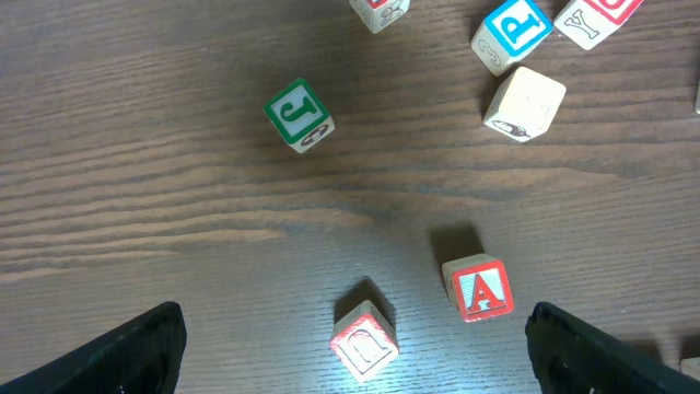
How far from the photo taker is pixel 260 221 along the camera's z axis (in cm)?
23.6

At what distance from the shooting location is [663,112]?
0.23 meters

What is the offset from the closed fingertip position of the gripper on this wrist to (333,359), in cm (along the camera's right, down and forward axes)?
(-1.1, 7.2, 13.6)

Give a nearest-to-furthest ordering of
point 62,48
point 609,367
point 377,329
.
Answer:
point 609,367, point 377,329, point 62,48

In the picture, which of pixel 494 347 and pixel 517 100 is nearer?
pixel 517 100

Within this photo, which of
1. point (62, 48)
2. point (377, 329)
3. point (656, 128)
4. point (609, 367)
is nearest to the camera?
point (609, 367)

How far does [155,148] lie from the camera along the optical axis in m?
0.24

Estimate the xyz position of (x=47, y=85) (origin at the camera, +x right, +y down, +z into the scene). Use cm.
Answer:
(-21.4, -7.8, 24.6)

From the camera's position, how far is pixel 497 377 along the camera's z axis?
22.6 cm

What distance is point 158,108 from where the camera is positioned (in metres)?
0.24

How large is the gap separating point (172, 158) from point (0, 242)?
5.31 inches

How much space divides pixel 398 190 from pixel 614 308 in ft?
0.51

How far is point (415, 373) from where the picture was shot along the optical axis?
0.749ft

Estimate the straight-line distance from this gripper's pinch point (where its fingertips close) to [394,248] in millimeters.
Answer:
139

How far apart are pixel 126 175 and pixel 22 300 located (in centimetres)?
11.2

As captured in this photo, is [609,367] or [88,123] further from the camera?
[88,123]

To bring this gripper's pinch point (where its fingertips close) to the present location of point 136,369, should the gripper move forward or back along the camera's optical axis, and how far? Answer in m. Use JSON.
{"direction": "back", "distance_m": 0.017}

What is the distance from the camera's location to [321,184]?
23.5cm

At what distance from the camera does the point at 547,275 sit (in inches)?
8.92

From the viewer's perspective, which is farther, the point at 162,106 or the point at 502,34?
the point at 162,106

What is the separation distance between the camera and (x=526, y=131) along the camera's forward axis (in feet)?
0.68

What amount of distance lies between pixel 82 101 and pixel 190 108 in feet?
0.26

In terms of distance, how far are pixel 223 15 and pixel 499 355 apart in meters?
0.29

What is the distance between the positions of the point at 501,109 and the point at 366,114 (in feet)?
0.27

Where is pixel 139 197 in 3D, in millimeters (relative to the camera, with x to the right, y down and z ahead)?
(-145, 0, 241)

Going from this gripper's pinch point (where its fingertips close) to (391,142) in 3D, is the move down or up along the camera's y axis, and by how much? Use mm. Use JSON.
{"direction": "up", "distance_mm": 70}

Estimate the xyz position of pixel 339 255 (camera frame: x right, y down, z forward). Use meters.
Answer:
(-0.008, 0.038, 0.233)
